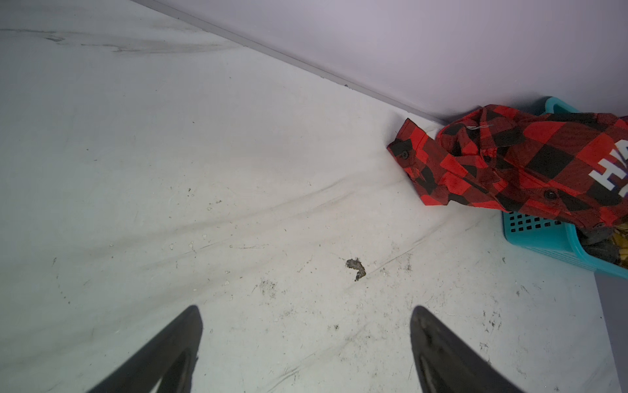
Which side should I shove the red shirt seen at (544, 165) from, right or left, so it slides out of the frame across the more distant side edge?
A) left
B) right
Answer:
B
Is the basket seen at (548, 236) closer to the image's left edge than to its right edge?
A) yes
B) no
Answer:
B
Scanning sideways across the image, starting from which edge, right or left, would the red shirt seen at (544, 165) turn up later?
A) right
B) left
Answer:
B
